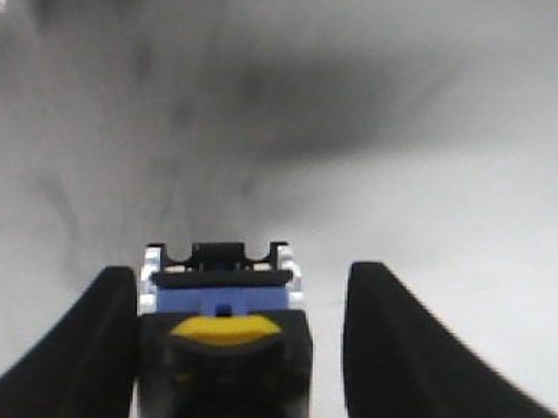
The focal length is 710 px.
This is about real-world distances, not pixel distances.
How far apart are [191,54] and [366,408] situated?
108 mm

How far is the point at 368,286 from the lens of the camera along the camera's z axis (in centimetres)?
11.1

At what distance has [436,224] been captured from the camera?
19.7 cm

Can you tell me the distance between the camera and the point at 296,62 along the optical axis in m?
0.19

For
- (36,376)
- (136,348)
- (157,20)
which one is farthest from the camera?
(157,20)

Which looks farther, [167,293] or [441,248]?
[441,248]

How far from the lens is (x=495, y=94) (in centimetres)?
19.2

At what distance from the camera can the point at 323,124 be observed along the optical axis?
0.19m

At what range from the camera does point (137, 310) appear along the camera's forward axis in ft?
0.37

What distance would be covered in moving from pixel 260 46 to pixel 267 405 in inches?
4.29

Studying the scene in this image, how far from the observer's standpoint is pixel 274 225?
0.637ft

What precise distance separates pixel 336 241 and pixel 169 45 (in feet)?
0.23

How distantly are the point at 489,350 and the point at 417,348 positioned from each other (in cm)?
12.0

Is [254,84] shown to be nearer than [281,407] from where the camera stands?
No

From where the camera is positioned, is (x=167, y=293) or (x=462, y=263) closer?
(x=167, y=293)

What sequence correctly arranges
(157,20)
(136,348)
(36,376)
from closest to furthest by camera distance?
(36,376) → (136,348) → (157,20)

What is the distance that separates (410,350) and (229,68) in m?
0.11

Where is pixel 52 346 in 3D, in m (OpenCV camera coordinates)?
(-0.028, 0.017, 0.091)

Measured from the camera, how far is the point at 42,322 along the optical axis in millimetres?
194

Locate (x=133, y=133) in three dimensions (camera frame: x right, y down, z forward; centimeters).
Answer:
(-3.9, -2.0, 18.7)

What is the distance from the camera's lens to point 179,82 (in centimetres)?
18.5

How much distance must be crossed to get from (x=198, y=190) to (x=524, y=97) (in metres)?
0.09

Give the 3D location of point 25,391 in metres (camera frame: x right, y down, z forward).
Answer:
(-0.028, 0.020, 0.081)
